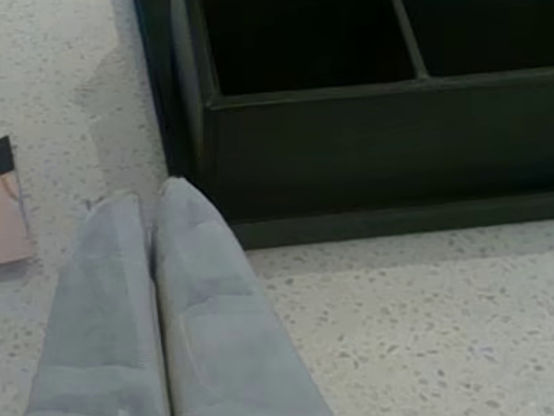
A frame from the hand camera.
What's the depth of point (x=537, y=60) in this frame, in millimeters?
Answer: 431 millimeters
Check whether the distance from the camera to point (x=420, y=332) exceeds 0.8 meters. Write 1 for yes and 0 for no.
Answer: 0
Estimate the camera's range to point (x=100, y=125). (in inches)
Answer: 17.4 inches
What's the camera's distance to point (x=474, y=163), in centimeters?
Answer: 38.7 centimeters
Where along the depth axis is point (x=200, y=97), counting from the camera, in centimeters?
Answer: 34.9 centimeters
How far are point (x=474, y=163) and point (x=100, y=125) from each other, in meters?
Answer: 0.171 meters
